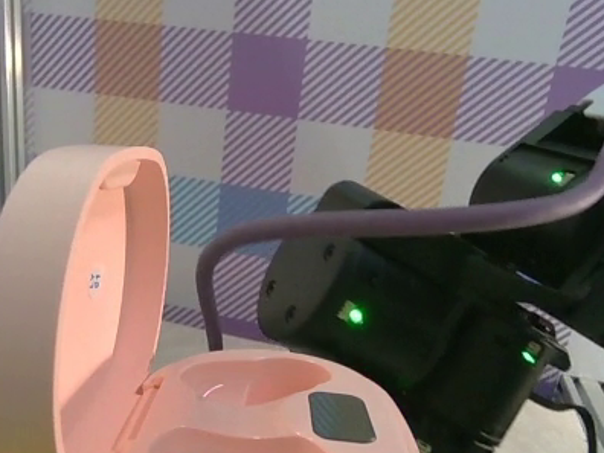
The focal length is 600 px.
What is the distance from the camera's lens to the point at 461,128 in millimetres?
684

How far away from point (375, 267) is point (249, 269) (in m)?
0.562

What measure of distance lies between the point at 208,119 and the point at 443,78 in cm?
27.6

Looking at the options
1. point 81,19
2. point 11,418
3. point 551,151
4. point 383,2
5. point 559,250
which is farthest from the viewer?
point 81,19

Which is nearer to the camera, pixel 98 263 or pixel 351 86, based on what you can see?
pixel 98 263

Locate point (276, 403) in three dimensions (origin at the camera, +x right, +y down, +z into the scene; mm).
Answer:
(-4, 25, 83)

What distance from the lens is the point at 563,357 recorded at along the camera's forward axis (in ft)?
0.841

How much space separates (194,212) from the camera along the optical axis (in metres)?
0.769

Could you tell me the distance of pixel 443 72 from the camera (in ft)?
2.221

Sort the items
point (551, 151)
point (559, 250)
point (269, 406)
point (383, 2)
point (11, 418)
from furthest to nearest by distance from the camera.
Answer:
point (383, 2) → point (551, 151) → point (559, 250) → point (269, 406) → point (11, 418)

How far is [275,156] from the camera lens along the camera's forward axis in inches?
28.82

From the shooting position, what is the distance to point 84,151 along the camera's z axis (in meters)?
0.073

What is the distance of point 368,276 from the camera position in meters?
0.213

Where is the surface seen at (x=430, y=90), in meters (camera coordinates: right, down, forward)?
(0.140, -0.147, 0.683)

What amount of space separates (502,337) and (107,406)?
0.634ft

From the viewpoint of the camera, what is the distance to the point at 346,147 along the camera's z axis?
28.07 inches

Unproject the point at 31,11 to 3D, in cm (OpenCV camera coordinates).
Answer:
(-33.9, -26.8, 75.1)

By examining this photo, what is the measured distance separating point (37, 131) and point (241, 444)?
806mm

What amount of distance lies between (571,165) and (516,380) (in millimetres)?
88

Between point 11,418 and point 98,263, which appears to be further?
point 98,263

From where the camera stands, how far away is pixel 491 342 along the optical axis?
243 mm

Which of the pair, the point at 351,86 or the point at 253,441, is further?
the point at 351,86

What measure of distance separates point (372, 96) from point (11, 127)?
1.505ft
